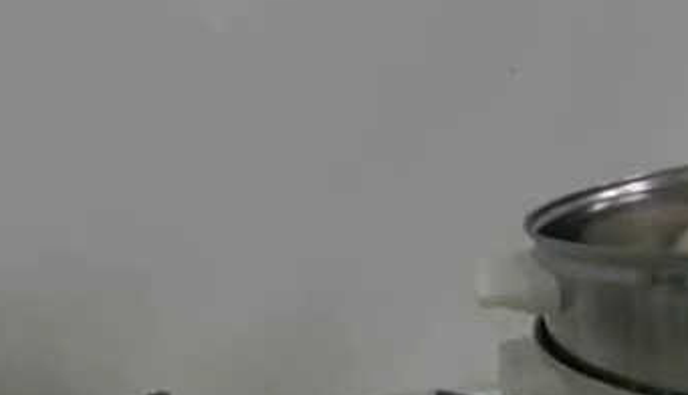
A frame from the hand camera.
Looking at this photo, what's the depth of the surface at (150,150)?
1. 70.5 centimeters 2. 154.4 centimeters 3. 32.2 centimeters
1

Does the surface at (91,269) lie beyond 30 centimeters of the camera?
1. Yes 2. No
1

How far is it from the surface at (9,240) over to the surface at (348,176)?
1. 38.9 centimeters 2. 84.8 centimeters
1

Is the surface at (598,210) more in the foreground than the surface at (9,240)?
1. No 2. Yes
2

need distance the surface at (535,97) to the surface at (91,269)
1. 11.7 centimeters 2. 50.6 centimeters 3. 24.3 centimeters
2

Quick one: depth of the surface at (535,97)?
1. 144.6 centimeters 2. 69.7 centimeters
2

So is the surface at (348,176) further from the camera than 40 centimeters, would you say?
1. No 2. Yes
2

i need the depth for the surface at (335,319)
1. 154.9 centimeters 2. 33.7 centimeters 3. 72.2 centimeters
3

